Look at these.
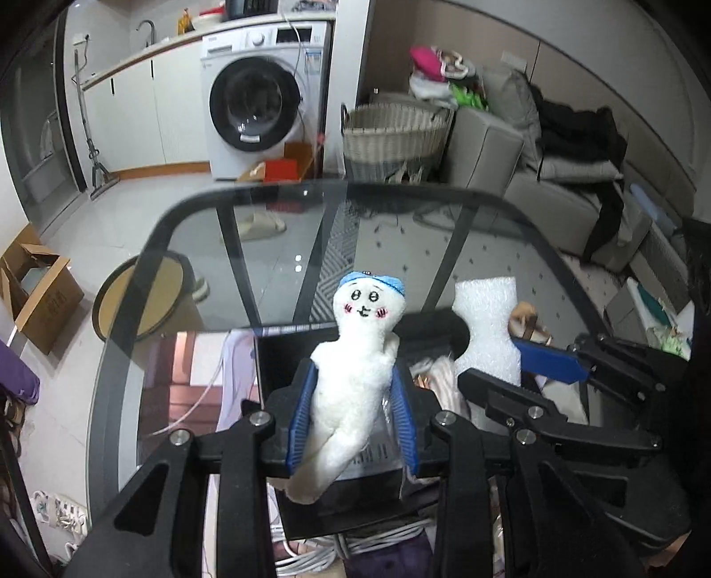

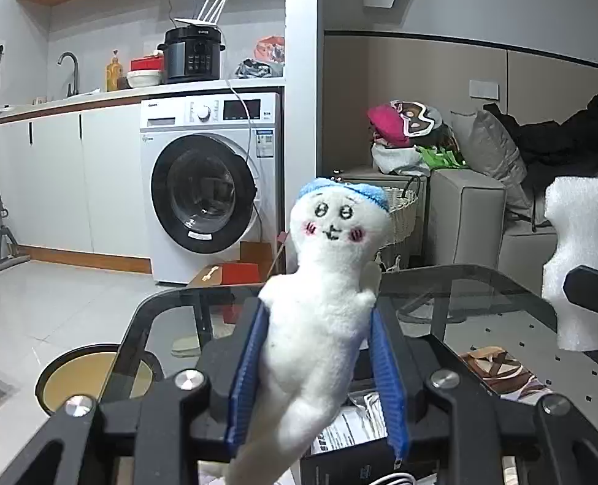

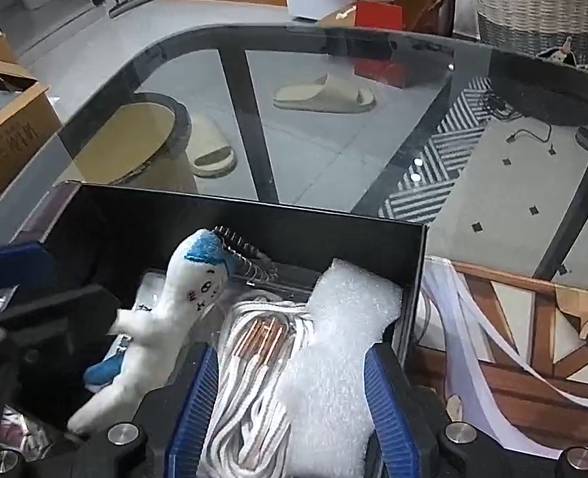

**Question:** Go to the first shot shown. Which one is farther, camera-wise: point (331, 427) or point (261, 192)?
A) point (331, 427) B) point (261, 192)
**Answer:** B)

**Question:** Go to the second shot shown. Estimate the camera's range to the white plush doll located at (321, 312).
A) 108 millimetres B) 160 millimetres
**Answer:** A)

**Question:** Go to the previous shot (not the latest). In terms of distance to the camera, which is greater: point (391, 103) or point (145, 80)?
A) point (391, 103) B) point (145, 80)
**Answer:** A)

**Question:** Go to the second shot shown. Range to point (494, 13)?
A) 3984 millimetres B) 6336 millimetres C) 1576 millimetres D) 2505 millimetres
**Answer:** C)

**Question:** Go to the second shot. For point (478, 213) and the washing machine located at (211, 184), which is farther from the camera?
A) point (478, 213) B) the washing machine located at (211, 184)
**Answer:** B)

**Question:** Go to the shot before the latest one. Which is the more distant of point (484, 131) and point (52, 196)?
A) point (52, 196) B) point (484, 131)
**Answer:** A)

